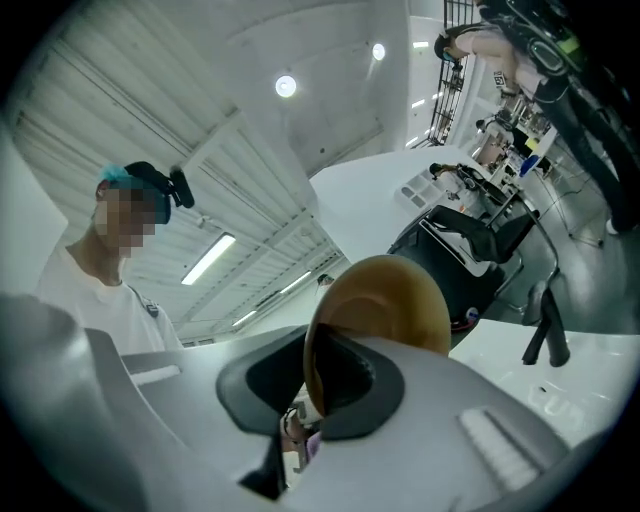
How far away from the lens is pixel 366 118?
4729 mm

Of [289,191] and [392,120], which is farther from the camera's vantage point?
[392,120]

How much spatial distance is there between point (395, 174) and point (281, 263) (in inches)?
137.08

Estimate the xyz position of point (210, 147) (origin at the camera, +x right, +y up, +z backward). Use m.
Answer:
(-0.949, 0.935, -1.045)

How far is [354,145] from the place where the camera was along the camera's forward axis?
5.663m

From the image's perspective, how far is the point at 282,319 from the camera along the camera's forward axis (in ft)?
16.656

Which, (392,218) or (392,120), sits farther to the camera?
(392,120)

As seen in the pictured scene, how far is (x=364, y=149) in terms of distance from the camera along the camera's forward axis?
607.4cm

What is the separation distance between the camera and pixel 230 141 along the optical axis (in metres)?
1.254

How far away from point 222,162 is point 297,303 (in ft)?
15.309

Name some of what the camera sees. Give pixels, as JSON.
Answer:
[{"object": "bowl", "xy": [385, 301]}]

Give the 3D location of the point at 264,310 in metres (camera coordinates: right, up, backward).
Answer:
(-1.826, -2.124, -5.055)

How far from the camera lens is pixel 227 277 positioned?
3.034 metres

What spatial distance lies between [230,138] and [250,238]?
5.232 feet

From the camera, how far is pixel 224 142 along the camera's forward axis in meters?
1.227

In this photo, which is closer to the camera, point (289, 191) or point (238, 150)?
point (238, 150)

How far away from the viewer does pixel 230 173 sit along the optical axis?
1536 mm

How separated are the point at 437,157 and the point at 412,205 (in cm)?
162.5
